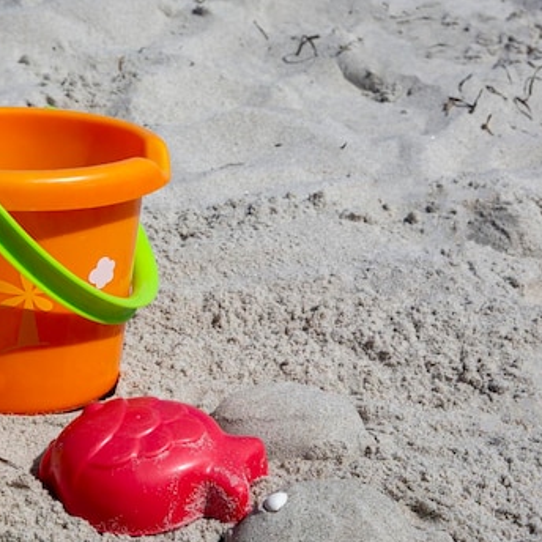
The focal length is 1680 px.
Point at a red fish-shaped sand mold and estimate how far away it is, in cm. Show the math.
Pixel: (150, 467)
Edge pixels: (40, 464), (265, 471)
Size in the image = √((265 - 40)² + (471 - 464)²) = 225 px
Actual size ≈ 12.1 cm
Distance from the camera = focal length × actual size / size in the image = 1680 × 12.1 / 225 = 90.3 cm
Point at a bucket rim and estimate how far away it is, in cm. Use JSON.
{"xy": [13, 180], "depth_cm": 92.4}
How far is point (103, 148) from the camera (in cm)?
106.9
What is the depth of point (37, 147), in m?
1.08
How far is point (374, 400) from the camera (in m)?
1.03
